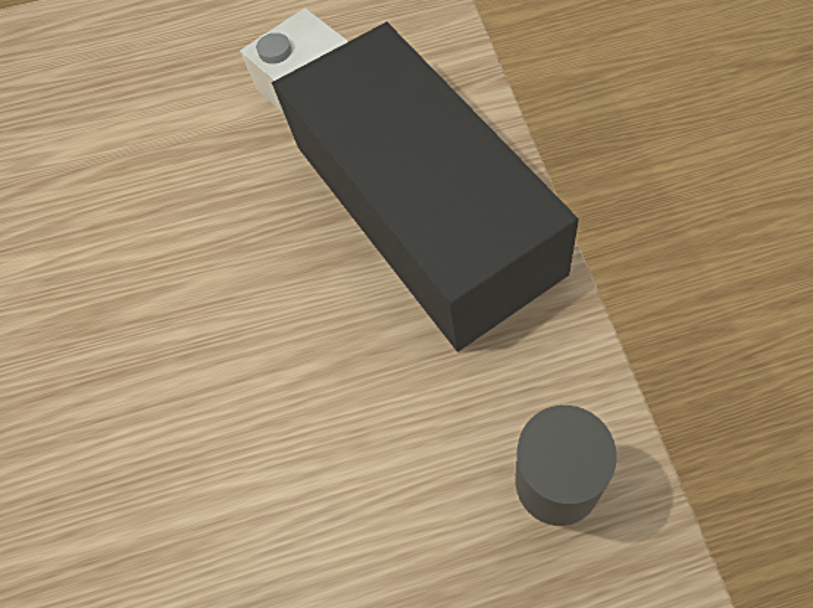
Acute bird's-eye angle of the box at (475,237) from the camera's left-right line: 56 deg
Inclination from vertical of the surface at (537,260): 0 deg
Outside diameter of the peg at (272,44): 26 millimeters
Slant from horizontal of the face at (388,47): 0 deg
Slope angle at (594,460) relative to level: 0 deg
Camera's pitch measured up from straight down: 27 deg
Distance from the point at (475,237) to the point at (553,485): 155 millimeters
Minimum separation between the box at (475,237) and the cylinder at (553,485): 81 millimeters
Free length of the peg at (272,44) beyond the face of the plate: 7 millimeters
